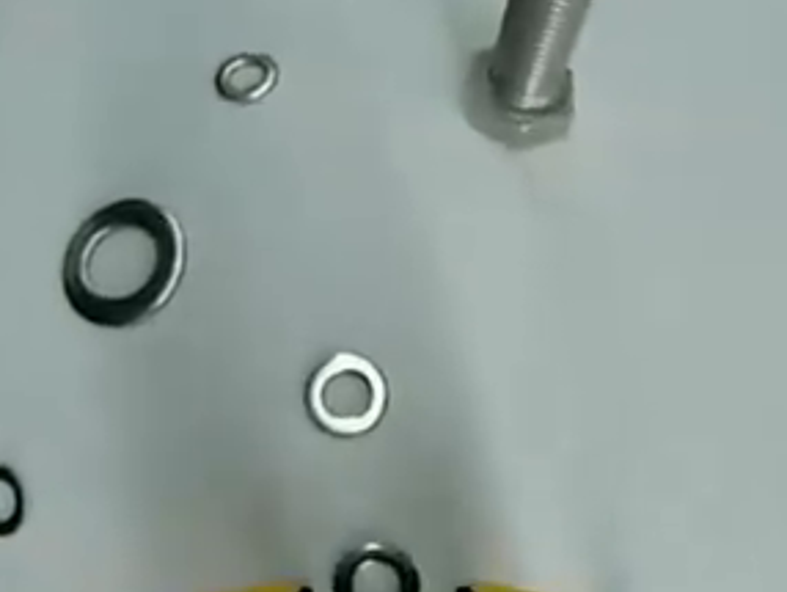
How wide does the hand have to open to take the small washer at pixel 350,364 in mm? ~18 mm
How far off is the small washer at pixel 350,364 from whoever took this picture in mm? ~137 mm
